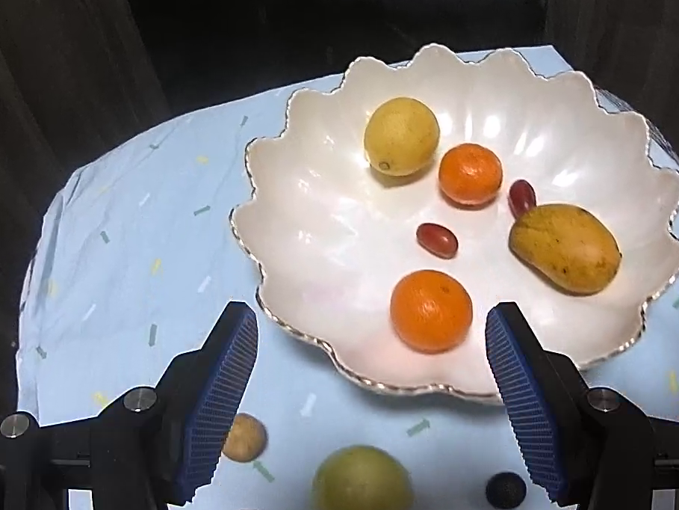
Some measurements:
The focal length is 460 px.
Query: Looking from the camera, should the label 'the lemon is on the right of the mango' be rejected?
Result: Yes
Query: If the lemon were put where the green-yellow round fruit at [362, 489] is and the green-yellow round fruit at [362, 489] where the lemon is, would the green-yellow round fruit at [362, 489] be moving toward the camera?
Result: No
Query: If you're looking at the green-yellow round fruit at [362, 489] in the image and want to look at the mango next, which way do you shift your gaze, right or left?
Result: Right
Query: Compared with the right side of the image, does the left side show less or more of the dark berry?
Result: Less
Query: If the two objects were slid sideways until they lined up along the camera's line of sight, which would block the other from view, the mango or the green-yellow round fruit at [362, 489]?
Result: The green-yellow round fruit
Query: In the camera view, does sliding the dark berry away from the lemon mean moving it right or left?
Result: Right
